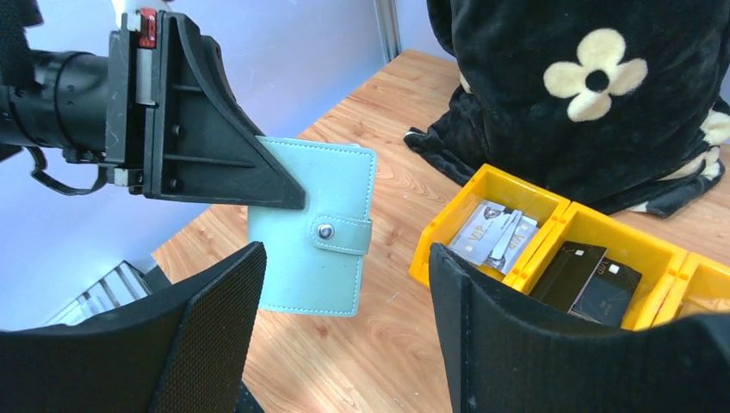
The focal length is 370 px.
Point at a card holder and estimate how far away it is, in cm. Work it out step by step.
Location: (315, 237)
Edges: (303, 314), (315, 142)
Size in pixels = √((315 − 303)² + (314 − 142)²) = 172 px
True size ≈ 10.4 cm
Distance from the camera = focal length × true size ÷ size in pixels = 370 × 10.4 ÷ 172 = 22.4 cm
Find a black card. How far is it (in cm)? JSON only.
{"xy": [602, 305], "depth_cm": 41.6}
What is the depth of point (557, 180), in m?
0.48
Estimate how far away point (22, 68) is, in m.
0.19
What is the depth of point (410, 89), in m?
0.77
